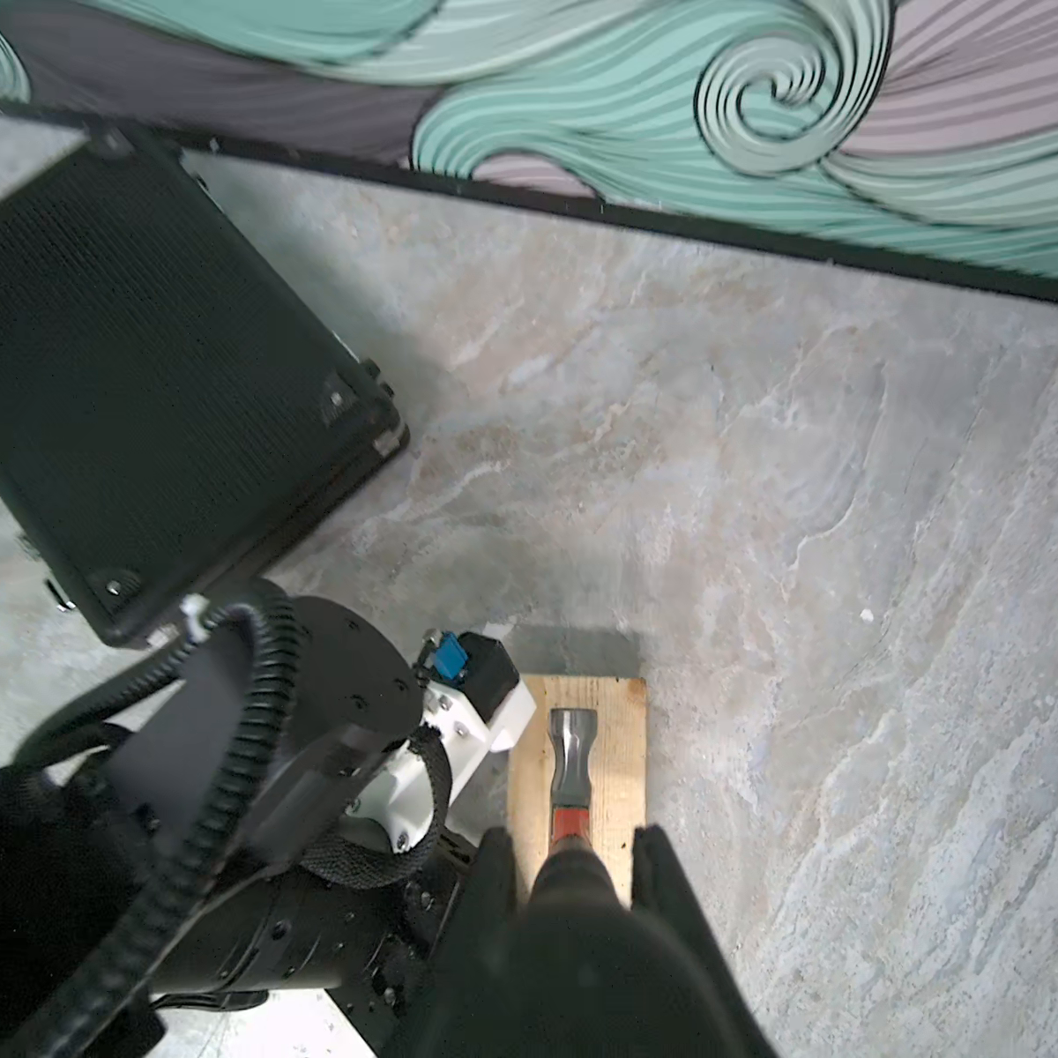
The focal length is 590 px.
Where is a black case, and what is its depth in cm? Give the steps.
Location: (170, 420)
Endpoints: (15, 191), (273, 557)
Size in pixels = sqrt((273 - 15)**2 + (557 - 191)**2) = 448 px
Real size ~ 30.1 cm
Depth = focal length * real size / size in pixels = 590 * 30.1 / 448 = 39.6 cm
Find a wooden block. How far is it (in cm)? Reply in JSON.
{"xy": [528, 824], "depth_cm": 32.1}
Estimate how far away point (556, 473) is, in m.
0.42
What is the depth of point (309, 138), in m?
0.51
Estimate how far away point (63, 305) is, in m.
0.39
